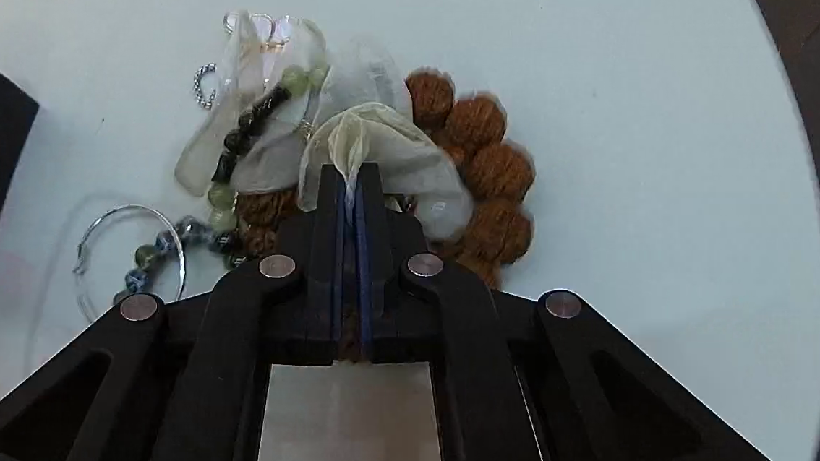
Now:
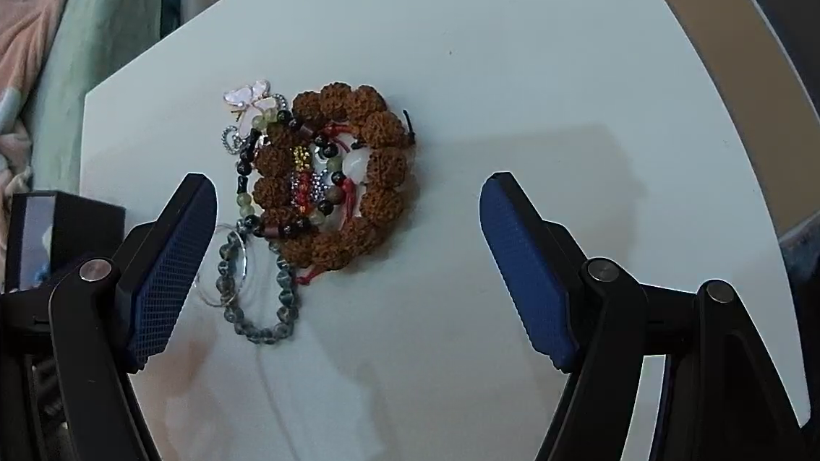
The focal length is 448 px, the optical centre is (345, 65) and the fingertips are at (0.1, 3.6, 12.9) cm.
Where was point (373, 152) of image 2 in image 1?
[496, 201]
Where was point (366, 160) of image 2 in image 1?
[469, 210]
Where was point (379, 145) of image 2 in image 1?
[507, 194]
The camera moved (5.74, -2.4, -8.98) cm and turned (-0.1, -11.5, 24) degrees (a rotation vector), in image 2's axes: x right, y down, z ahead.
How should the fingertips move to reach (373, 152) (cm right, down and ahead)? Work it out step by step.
Same point in image 1: (496, 201)
Lens distortion: small
Corrected for the turn = (496, 201) rotated by (0.1, 11.5, -24) degrees = (651, 114)
Shift in x = 651 - 373 = 278 px
Pixels from centre = 651 - 345 = 306 px
Depth = (focal length * move right - pixels from centre * move ahead) / shift = (448 * 5.74 - 306 * (-8.98)) / 278 = (2571.52 - (-2747.88)) / 278 = 5319.4 / 278 = 19.1 cm
Right of the camera = (x - centre x) * depth / focal length = (373 - 345) * 19.1 / 448 = 1.2 cm
Down from the camera = (y - centre y) * depth / focal length = (152 - 65) * 19.1 / 448 = 3.7 cm
Offset = (right, down, depth) - fingertips = (1.2, 3.7, 19.1) - (0.1, 3.6, 12.9) = (1.1, 0.1, 6.2) cm
Between the fingers? no
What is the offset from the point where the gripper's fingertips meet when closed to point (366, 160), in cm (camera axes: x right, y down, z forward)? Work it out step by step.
Same point in image 1: (469, 210)
Lens distortion: small
Corrected for the turn = (469, 210) rotated by (0.1, 11.5, -24) degrees = (625, 134)
Shift in x = 625 - 366 = 259 px
Pixels from centre = 625 - 345 = 280 px
Depth = (focal length * move right - pixels from centre * move ahead) / shift = (448 * 5.74 - 280 * (-8.98)) / 259 = (2571.52 - (-2514.4)) / 259 = 5085.92 / 259 = 19.6 cm
Right of the camera ≈ 1.0 cm
Down from the camera ≈ 4.3 cm
Offset = (right, down, depth) - fingertips = (1.0, 4.3, 19.6) - (0.1, 3.6, 12.9) = (0.9, 0.7, 6.7) cm
Between the fingers? no
